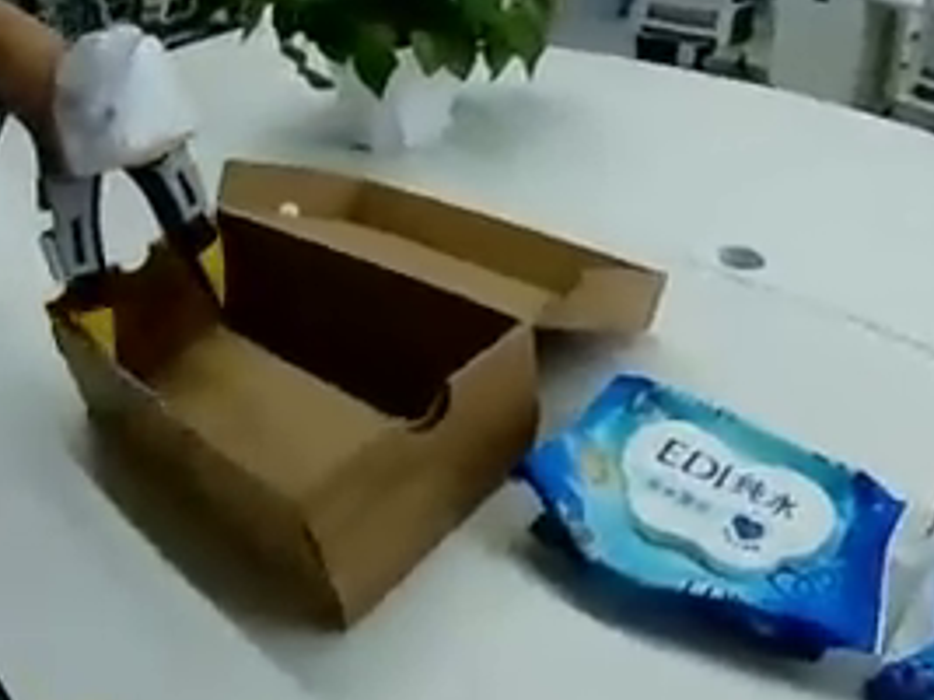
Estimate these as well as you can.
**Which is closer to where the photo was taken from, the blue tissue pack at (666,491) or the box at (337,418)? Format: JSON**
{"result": "blue tissue pack"}

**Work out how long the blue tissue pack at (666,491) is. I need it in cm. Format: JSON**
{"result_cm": 17.5}

